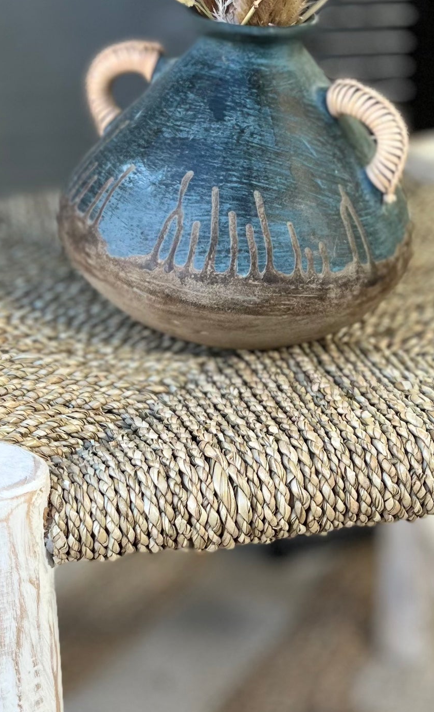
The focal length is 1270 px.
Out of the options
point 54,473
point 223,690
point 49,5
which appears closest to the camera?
point 54,473

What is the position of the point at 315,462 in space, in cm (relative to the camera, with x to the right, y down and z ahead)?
(4, 5, 57)

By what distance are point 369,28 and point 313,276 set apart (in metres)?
0.50

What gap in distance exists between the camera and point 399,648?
106 centimetres

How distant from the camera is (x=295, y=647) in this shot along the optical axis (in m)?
1.08

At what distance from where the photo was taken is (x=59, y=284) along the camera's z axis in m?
0.72

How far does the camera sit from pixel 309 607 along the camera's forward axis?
114 centimetres

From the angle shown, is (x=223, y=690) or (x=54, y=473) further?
(x=223, y=690)

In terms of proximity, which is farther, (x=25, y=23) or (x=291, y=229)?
(x=25, y=23)

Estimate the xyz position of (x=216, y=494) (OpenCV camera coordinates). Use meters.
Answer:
(0.00, 0.06, 0.56)

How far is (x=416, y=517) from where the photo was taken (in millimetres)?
588

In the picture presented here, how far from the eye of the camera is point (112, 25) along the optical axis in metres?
1.30

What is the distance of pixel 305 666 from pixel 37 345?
0.51m

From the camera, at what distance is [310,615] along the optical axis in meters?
1.12

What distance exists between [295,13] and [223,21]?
4cm

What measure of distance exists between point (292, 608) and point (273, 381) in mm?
554

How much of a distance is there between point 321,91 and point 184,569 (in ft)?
2.11

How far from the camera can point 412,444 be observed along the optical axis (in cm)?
58

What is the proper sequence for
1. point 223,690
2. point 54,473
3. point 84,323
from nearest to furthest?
point 54,473, point 84,323, point 223,690

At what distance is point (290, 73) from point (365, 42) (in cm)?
44

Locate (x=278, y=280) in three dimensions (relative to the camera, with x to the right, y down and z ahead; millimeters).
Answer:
(30, -36, 608)

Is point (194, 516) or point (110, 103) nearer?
point (194, 516)

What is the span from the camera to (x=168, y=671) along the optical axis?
3.46 feet
